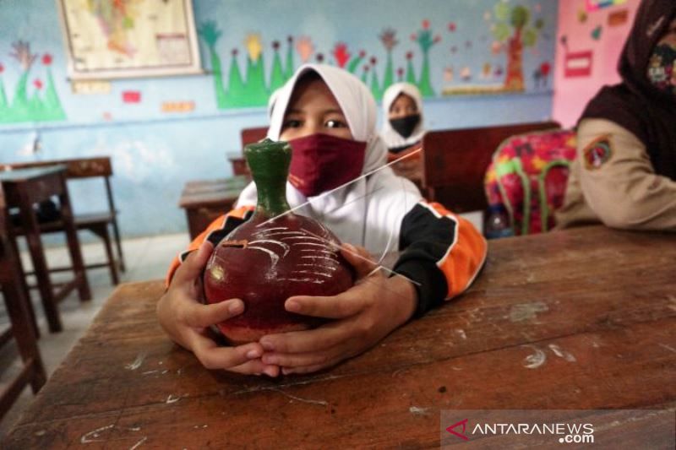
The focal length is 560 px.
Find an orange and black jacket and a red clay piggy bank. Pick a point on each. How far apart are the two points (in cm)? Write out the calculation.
Orange and black jacket: pixel (420, 249), depth ≈ 79.4 cm
Red clay piggy bank: pixel (273, 256), depth ≈ 59.0 cm
Difference in the image plane ≈ 18.6 cm
Depth difference = 79.4 - 59.0 = 20.4 cm
Total distance = √(difference in the image plane² + depth difference²) = √(18.6² + 20.4²) = 27.6 cm
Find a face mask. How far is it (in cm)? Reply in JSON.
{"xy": [324, 163], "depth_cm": 84.6}
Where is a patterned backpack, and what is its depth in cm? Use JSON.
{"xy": [531, 178], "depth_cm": 151.9}
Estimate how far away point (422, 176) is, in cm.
166.6
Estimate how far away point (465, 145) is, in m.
1.717
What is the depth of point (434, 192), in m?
1.709
